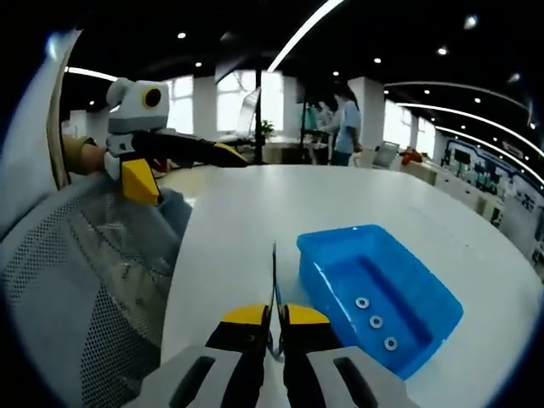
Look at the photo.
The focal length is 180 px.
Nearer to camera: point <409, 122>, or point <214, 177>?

point <214, 177>

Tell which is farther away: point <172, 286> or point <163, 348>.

point <172, 286>

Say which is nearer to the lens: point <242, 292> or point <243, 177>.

point <242, 292>

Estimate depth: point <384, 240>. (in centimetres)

around 19.5 cm

